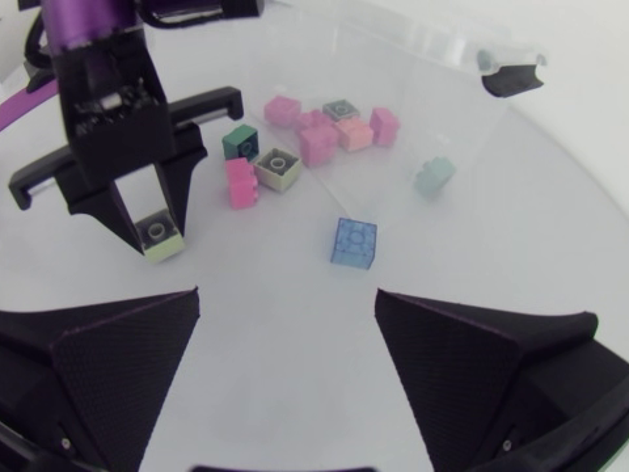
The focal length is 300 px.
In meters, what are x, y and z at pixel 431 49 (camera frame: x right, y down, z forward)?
(0.049, -0.074, 0.097)

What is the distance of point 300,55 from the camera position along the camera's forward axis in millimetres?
188

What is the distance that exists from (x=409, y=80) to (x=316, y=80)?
0.086 metres

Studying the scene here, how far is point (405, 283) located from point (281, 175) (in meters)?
0.144

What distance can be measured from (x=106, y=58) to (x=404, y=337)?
15.9 cm

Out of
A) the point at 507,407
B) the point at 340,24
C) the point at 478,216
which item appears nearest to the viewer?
the point at 507,407

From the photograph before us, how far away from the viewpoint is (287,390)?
176mm

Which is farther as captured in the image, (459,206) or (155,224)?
(459,206)

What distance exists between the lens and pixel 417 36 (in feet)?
0.318

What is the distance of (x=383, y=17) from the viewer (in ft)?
0.338

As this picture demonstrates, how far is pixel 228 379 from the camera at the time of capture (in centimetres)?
17.6

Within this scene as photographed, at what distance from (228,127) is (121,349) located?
0.314m

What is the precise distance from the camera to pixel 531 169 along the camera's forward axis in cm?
34.0

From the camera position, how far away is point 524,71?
13.0 cm

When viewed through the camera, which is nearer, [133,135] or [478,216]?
[133,135]

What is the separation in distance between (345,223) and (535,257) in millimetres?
216

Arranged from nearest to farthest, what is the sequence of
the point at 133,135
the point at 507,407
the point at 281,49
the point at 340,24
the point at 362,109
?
the point at 507,407 < the point at 133,135 < the point at 340,24 < the point at 362,109 < the point at 281,49

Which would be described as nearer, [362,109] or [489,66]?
[489,66]

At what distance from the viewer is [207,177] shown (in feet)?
0.900

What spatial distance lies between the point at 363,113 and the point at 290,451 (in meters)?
0.218

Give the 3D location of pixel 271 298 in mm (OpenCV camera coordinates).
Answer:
(-31, 46, 212)

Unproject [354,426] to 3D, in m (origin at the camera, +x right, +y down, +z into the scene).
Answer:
(0.028, 0.125, 0.165)

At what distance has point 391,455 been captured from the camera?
0.154 metres
